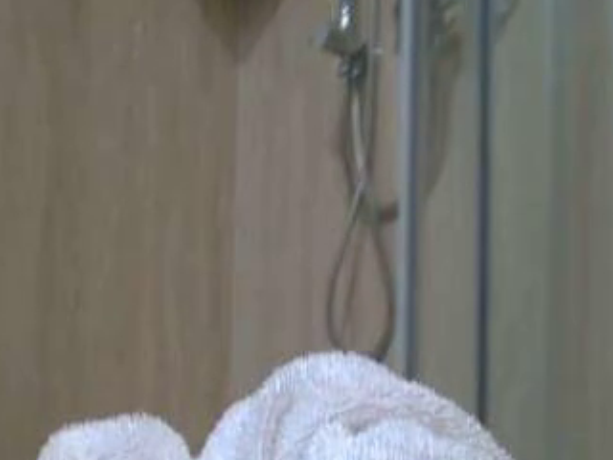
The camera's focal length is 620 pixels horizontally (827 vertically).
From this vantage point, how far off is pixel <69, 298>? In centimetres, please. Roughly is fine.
Approximately 115 centimetres.
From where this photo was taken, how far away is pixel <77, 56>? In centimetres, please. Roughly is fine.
Approximately 122 centimetres.
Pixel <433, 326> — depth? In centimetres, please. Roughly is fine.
Approximately 105 centimetres.
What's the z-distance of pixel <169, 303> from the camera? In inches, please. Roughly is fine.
Approximately 51 inches.
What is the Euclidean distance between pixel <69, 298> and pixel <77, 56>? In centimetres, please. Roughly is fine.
Approximately 35 centimetres.
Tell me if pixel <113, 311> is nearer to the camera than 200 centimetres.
Yes.
